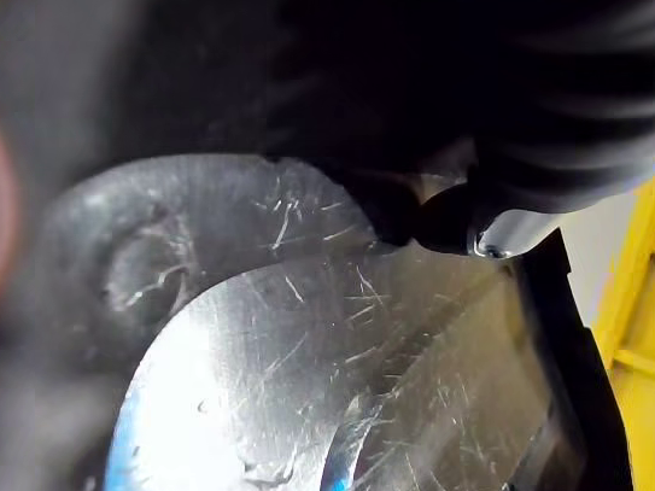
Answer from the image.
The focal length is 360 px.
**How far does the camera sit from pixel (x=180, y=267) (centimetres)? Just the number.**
6.6

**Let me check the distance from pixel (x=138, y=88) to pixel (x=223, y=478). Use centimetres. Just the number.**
6.6

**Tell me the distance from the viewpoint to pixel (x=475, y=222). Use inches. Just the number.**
3.1

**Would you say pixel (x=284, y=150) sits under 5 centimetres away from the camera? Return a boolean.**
false

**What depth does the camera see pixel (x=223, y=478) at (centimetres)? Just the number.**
6.4

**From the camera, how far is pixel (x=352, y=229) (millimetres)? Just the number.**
86

